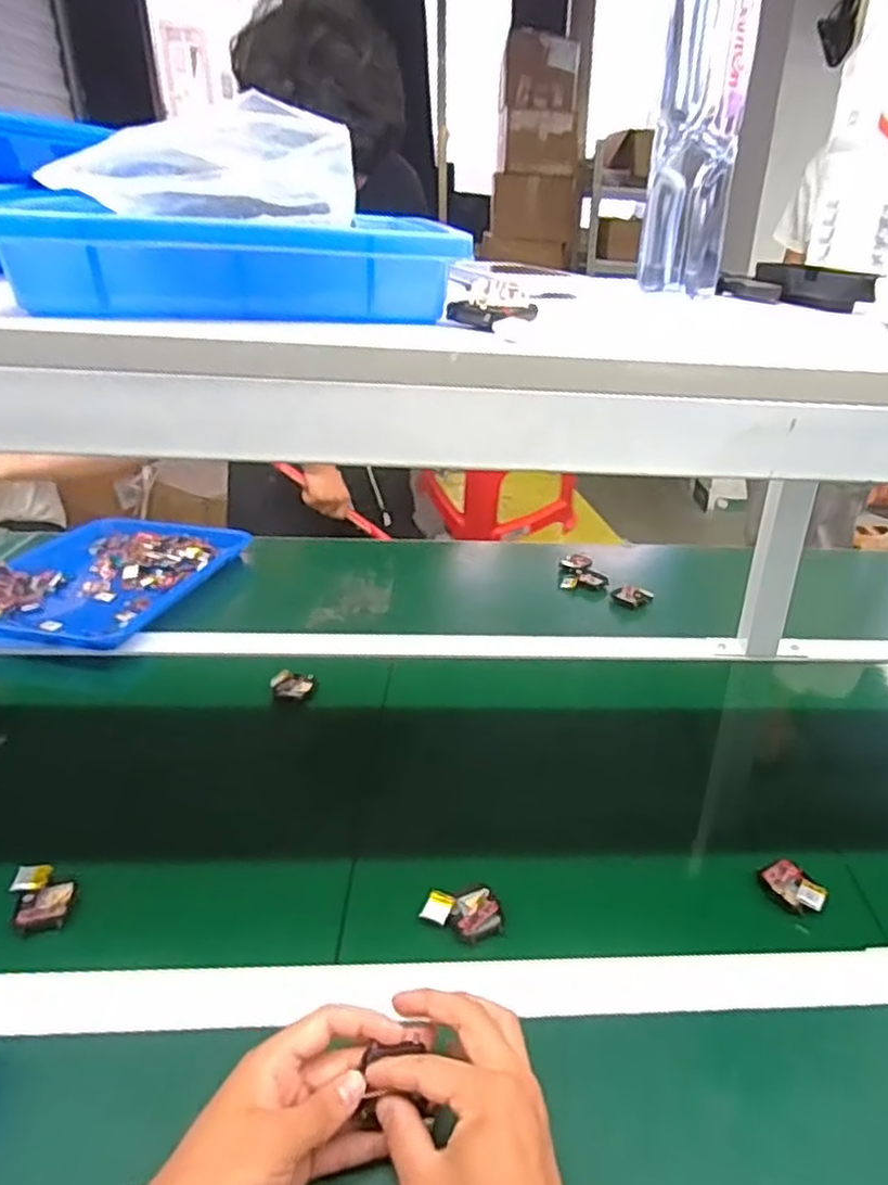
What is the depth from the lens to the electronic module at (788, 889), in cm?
59.3
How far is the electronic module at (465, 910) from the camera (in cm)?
55.1
